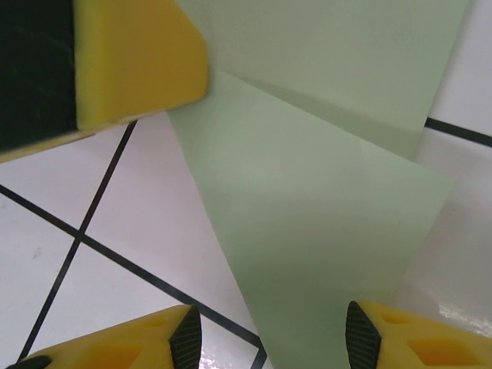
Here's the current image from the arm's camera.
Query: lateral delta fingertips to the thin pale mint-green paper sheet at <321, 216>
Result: 1.6cm right
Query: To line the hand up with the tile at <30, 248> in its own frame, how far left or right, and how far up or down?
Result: 11.7cm left, then 2.3cm down
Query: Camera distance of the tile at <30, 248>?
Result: approximately 16.4cm
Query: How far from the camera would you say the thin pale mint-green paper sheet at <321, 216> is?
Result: approximately 11.5cm
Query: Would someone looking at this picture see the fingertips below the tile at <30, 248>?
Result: yes
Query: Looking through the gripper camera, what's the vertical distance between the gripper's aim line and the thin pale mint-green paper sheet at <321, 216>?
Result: 1.5cm up
